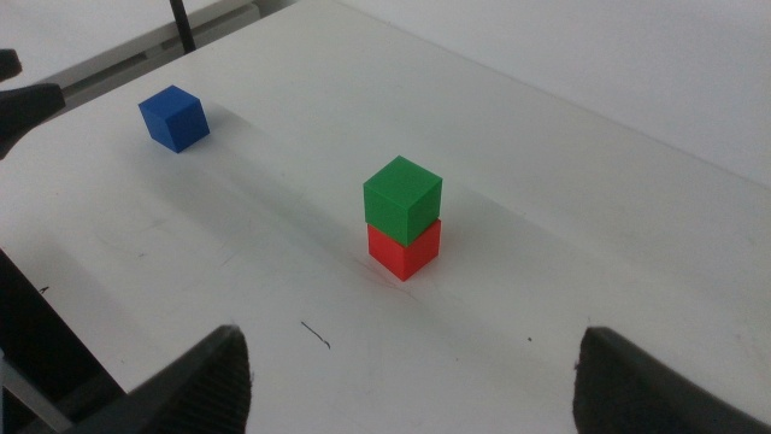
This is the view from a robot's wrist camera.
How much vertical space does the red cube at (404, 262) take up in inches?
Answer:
about 1.9 inches
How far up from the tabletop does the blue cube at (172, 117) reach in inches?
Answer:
about 1.9 inches
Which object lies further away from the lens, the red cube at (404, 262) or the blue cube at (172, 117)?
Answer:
the blue cube
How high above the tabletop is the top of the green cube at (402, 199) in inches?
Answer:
about 4.2 inches
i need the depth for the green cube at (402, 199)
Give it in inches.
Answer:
about 17.9 inches
